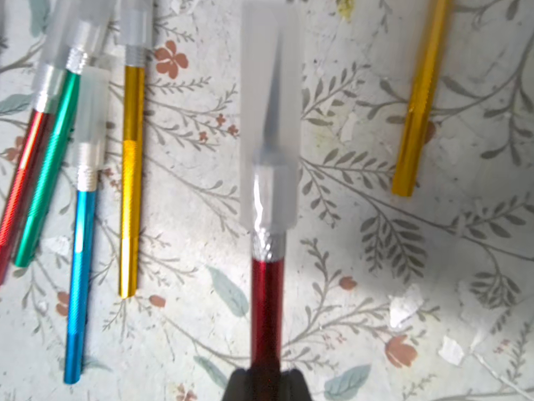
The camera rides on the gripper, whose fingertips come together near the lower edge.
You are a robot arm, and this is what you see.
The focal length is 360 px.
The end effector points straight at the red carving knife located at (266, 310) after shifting 0.1 in to the left and 1.1 in up.
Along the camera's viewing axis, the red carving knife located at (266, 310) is 3.2 in out.
